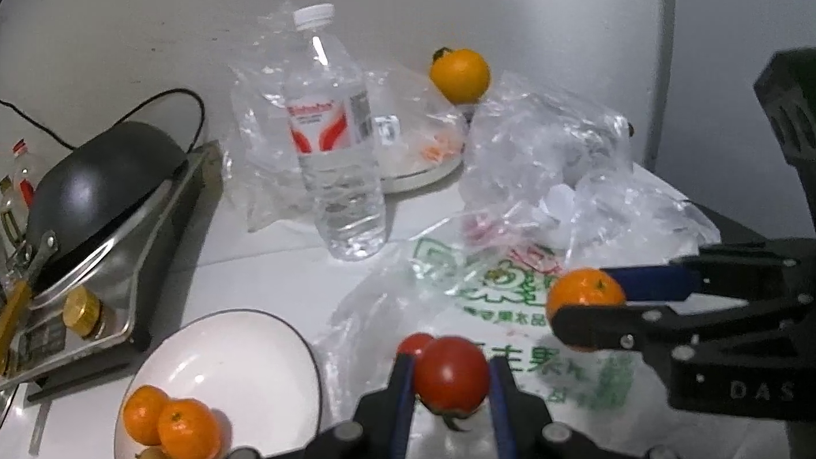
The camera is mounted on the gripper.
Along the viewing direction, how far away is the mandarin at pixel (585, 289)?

0.153 meters

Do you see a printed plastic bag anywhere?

yes

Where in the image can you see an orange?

(459, 74)

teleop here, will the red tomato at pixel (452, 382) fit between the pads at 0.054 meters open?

yes

